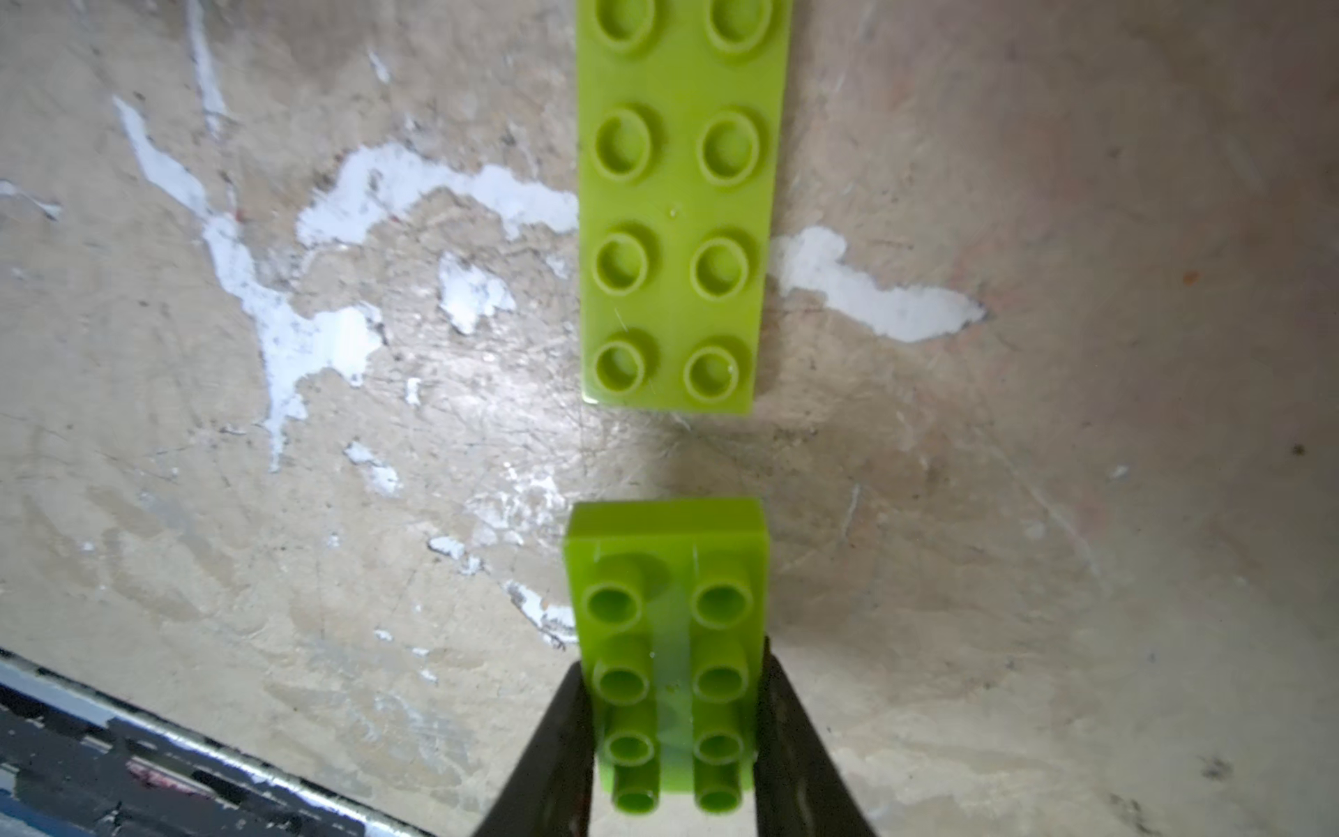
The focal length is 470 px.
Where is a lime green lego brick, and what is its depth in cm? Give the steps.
Location: (681, 65)
Endpoints: (581, 206), (770, 206)
Size in pixels = 770 - 581 = 189 px
Physical size ≈ 3.0 cm
Depth = focal length * physical size / size in pixels = 470 * 3.0 / 189 = 7.5 cm
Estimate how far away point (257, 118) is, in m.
0.087
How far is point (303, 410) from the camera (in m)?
0.105
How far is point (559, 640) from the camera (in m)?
0.118
